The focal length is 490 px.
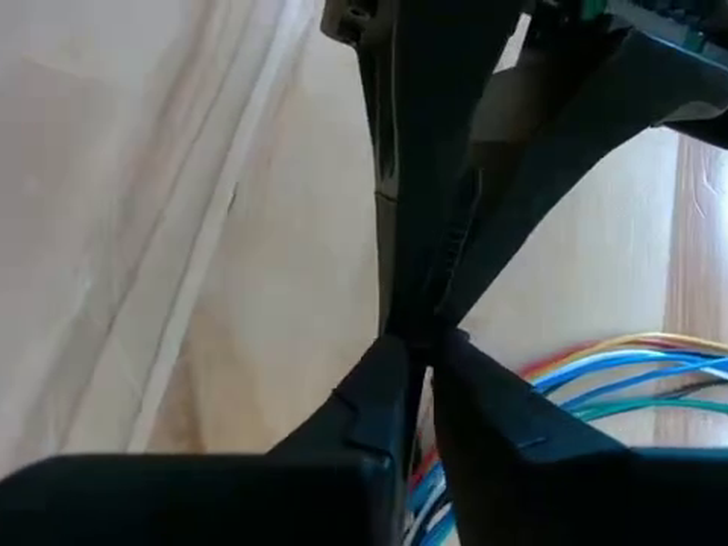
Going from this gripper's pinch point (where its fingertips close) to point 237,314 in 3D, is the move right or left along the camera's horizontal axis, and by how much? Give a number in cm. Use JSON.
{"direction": "left", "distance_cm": 5.6}

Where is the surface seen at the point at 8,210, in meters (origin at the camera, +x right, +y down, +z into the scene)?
(-0.109, -0.019, 0.153)

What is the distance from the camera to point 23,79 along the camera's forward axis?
160 mm

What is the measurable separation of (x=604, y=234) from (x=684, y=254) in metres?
0.04

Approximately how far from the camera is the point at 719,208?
0.20m

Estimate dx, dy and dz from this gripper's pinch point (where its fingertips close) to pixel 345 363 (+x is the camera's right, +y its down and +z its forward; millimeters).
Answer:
(-21, 12, 57)

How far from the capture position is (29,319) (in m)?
0.15

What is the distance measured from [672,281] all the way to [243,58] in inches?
7.29

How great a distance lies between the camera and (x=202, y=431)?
15.4 centimetres

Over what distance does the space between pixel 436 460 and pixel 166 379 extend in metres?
0.09

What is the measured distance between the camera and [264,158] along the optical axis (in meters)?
0.17

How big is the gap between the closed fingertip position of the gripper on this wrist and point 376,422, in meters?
0.05

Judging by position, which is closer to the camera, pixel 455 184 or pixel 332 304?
pixel 455 184

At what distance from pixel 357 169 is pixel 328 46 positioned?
0.156 ft

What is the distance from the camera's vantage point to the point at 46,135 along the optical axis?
15.9 cm

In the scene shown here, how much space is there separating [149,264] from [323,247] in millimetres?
56

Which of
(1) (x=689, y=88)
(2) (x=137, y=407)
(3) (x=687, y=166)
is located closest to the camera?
(1) (x=689, y=88)

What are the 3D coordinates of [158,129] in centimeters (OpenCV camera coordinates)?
(-6.8, -4.7, 16.5)

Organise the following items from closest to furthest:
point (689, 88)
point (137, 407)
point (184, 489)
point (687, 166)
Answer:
point (184, 489) → point (689, 88) → point (137, 407) → point (687, 166)

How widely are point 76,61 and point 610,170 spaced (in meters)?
0.20

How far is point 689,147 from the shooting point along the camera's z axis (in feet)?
0.67

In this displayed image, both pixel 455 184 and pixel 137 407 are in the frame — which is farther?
pixel 137 407

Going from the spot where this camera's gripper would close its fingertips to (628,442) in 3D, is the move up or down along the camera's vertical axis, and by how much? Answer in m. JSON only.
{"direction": "down", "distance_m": 0.045}

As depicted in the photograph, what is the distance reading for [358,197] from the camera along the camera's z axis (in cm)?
17.5

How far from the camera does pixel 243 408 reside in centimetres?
15.7

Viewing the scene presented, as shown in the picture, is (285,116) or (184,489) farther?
(285,116)

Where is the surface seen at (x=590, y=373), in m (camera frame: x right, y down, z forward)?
(0.085, 0.038, 0.181)
